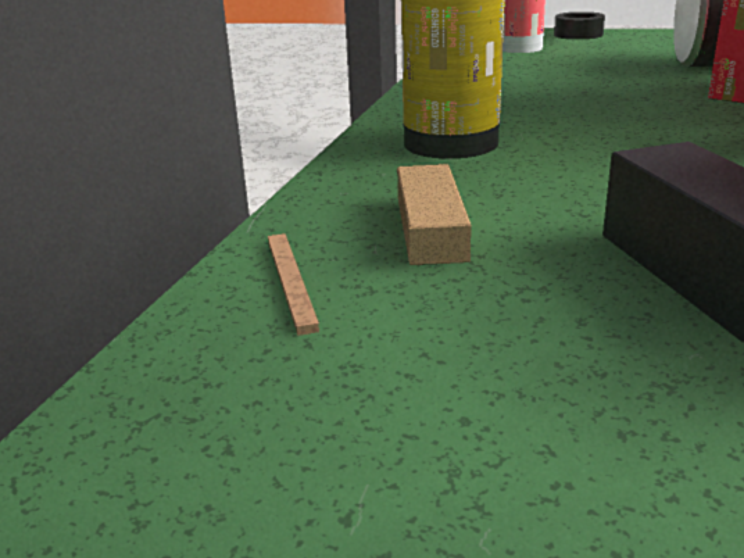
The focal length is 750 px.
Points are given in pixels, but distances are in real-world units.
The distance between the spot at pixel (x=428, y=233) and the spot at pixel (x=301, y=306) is 66 millimetres.
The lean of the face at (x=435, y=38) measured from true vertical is 0°.
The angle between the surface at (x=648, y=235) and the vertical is 0°.
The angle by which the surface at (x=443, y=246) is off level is 90°.
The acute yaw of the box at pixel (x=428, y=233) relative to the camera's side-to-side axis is 88°.
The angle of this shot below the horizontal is 28°.
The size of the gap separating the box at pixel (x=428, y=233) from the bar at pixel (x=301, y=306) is 49 millimetres.
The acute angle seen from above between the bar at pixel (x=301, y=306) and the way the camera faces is 13°.
